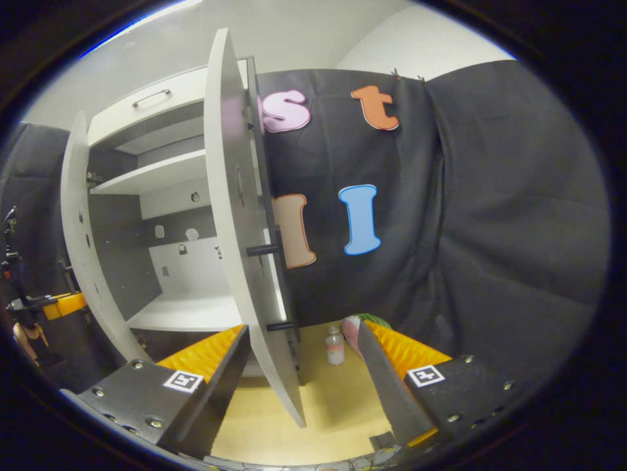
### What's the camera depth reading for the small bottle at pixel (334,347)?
71.0 centimeters

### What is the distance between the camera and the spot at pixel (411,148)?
75.1 centimeters

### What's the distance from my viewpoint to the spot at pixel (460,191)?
69.6 centimeters

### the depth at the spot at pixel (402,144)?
75.6 centimeters

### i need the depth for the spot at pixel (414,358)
8.5 centimeters

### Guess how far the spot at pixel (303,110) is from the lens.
71.8 centimeters

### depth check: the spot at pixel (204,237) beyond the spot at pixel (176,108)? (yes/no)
yes

